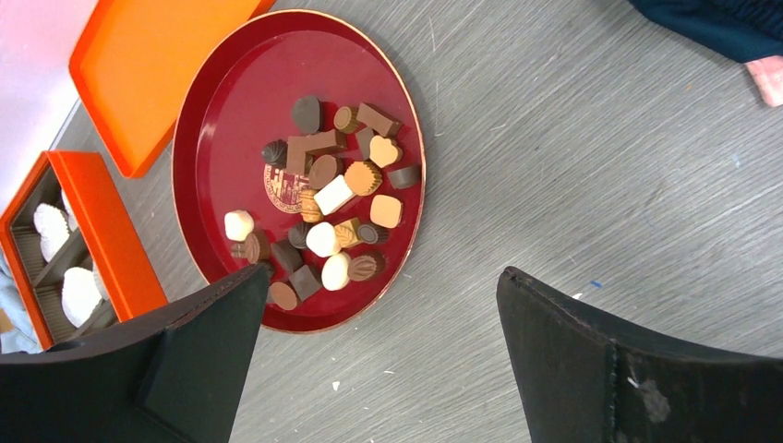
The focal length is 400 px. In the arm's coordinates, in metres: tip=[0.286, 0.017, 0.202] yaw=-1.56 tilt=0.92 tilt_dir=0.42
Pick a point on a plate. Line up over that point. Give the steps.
Plate: at (297, 54)
Going straight down, the gripper lands at: (493, 237)
Error right in the image ≈ -0.186 m
Error up in the image ≈ 0.170 m
Image right, in the arm's axes = (cos(yaw), sin(yaw)) = (cos(-1.56), sin(-1.56)) = (0.011, -1.000)
Image up, in the arm's axes = (-sin(yaw), cos(yaw)) = (1.000, 0.011)
Move = error right · image right + error up · image up = -0.186 · (0.011, -1.000) + 0.170 · (1.000, 0.011) = (0.168, 0.188) m
Target = tip + move = (0.286, 0.017) + (0.168, 0.188) = (0.454, 0.205) m
Length of the move = √(0.168² + 0.188²) = 0.252 m
Lined up before moving (within 0.02 m)? 0.252 ≥ 0.02, so no
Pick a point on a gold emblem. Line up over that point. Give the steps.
Gold emblem: at (283, 184)
Going straight down, the gripper lands at: (493, 237)
Error right in the image ≈ -0.208 m
Error up in the image ≈ 0.046 m
Image right, in the arm's axes = (cos(yaw), sin(yaw)) = (cos(-1.56), sin(-1.56)) = (0.011, -1.000)
Image up, in the arm's axes = (-sin(yaw), cos(yaw)) = (1.000, 0.011)
Move = error right · image right + error up · image up = -0.208 · (0.011, -1.000) + 0.046 · (1.000, 0.011) = (0.044, 0.209) m
Target = tip + move = (0.286, 0.017) + (0.044, 0.209) = (0.330, 0.226) m
Length of the move = √(0.044² + 0.209²) = 0.214 m
Lined up before moving (within 0.02 m)? 0.214 ≥ 0.02, so no
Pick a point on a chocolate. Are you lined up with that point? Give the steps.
Chocolate: at (306, 113)
Going straight down, the gripper lands at: (493, 237)
Error right in the image ≈ -0.163 m
Error up in the image ≈ 0.109 m
Image right, in the arm's axes = (cos(yaw), sin(yaw)) = (cos(-1.56), sin(-1.56)) = (0.011, -1.000)
Image up, in the arm's axes = (-sin(yaw), cos(yaw)) = (1.000, 0.011)
Move = error right · image right + error up · image up = -0.163 · (0.011, -1.000) + 0.109 · (1.000, 0.011) = (0.107, 0.164) m
Target = tip + move = (0.286, 0.017) + (0.107, 0.164) = (0.393, 0.181) m
Length of the move = √(0.107² + 0.164²) = 0.196 m
Lined up (within 0.02 m)? 0.196 ≥ 0.02, so no
